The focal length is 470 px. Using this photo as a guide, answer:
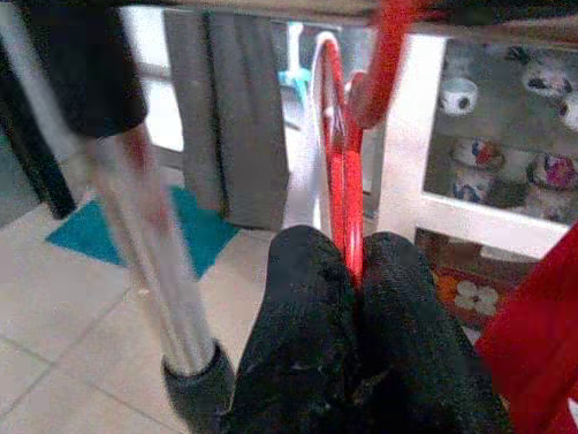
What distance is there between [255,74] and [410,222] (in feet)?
1.424

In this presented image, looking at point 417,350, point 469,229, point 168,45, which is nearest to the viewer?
point 417,350

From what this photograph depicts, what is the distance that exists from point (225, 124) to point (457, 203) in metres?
0.557

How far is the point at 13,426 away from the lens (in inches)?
36.77

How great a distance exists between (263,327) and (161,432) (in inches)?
37.49

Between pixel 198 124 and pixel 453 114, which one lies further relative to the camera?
pixel 198 124

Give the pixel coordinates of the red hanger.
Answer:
(340, 181)

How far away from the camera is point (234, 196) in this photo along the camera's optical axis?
3.783ft

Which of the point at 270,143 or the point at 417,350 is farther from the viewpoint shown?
the point at 270,143

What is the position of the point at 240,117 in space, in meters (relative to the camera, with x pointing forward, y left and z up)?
(0.981, 0.103, 0.209)

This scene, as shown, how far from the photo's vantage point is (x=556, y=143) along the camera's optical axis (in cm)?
58.6

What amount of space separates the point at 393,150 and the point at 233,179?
55.0 cm

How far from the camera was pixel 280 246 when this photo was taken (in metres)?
0.086

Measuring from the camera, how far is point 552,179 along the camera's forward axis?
0.607 metres

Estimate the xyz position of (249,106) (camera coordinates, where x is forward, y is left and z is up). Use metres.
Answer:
(0.953, 0.081, 0.227)

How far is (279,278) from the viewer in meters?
0.075

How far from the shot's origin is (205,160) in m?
1.104

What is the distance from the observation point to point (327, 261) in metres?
0.077
